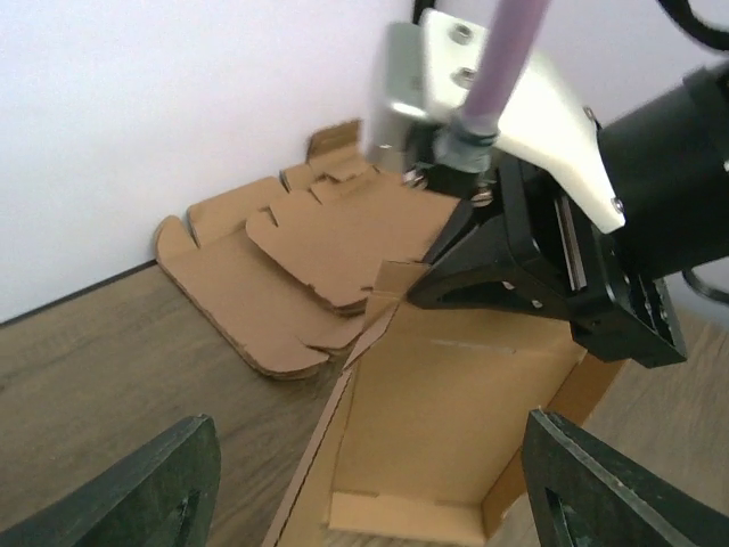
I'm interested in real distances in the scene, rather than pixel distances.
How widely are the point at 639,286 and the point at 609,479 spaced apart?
102 mm

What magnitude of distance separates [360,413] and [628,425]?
348mm

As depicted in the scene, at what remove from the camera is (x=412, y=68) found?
0.115 metres

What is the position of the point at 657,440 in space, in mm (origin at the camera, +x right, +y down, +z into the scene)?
(308, 174, 471)

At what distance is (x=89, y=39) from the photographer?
0.472 meters

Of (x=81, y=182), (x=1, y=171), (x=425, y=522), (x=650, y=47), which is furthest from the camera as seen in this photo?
(x=650, y=47)

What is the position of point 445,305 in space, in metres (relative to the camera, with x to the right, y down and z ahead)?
(0.037, 0.014, 0.215)

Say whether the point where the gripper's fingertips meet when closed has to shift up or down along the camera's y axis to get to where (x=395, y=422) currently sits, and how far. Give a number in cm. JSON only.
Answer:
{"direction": "down", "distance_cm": 6.4}

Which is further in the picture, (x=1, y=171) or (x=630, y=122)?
(x=1, y=171)

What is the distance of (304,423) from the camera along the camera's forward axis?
462 millimetres

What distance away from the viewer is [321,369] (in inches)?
20.24

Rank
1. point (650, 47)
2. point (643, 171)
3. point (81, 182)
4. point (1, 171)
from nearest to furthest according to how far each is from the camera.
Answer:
point (643, 171), point (1, 171), point (81, 182), point (650, 47)

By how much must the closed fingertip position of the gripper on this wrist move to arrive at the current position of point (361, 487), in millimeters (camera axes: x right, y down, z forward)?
(-7, 137, 269)

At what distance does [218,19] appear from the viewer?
55.5 cm

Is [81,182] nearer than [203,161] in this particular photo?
Yes

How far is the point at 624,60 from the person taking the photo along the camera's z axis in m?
0.610

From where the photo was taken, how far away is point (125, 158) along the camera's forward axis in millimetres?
565

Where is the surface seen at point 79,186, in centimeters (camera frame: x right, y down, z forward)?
(-35.6, -11.2, 54.3)

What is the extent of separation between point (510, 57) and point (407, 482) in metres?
0.338

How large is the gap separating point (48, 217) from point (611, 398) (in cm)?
70.1

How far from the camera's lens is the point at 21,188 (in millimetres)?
500

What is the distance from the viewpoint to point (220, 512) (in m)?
0.391

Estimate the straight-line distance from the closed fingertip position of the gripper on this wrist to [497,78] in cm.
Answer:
8.3

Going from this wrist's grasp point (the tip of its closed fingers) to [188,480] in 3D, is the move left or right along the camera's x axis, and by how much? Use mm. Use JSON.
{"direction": "left", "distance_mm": 33}

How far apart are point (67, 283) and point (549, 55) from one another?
772mm

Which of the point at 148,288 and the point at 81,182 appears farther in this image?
the point at 148,288

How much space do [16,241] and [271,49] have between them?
1.346ft
